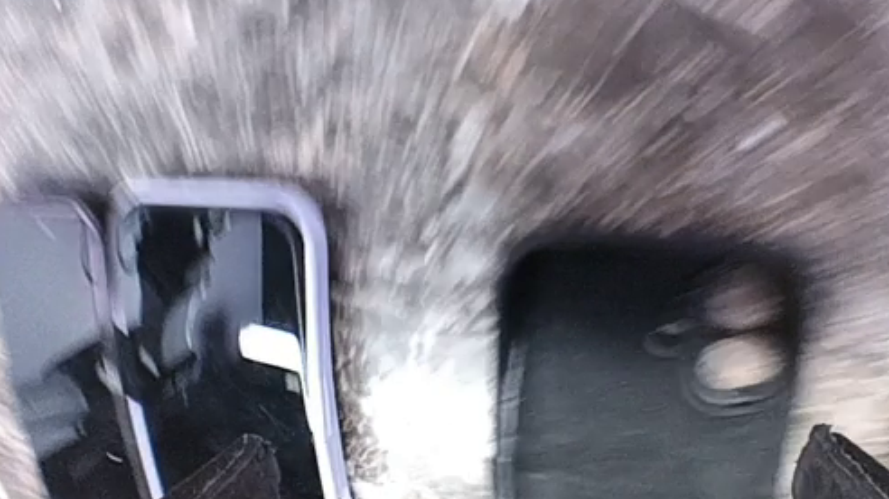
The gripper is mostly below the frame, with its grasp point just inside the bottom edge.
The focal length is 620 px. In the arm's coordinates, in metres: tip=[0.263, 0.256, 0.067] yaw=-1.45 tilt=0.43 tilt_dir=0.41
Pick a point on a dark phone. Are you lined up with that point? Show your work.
Dark phone: at (46, 246)
Spot straight below the gripper: (571, 360)
Gap right in the image ~ -0.178 m
Gap up in the image ~ 0.023 m
Image right, in the arm's axes = (cos(yaw), sin(yaw)) = (cos(-1.45), sin(-1.45)) = (0.121, -0.993)
Image up, in the arm's axes = (-sin(yaw), cos(yaw)) = (0.993, 0.121)
Move = gap right * image right + gap up * image up = -0.178 * (0.121, -0.993) + 0.023 * (0.993, 0.121) = (0.001, 0.180) m
Goal = tip + move = (0.263, 0.256) + (0.001, 0.180) = (0.264, 0.436) m
Length of the move = sqrt(0.001**2 + 0.180**2) = 0.180 m
Lined up (within 0.02 m)? 0.180 >= 0.02, so no
